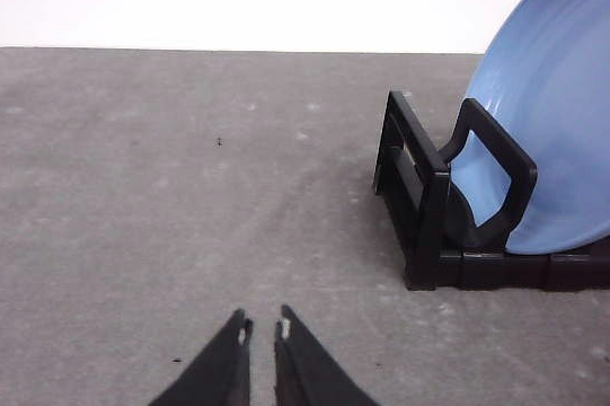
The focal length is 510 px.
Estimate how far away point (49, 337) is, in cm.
27.0
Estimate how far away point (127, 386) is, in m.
0.245
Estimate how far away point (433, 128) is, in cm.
50.3
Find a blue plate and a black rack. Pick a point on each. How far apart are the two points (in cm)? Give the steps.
Blue plate: at (540, 78), depth ~ 35.8 cm
Black rack: at (448, 252), depth ~ 30.4 cm
Gap across the image ~ 14.2 cm
Depth gap = 35.8 - 30.4 = 5.4 cm
Distance = sqrt(gap across the image**2 + depth gap**2) = sqrt(14.2**2 + 5.4**2) = 15.2 cm
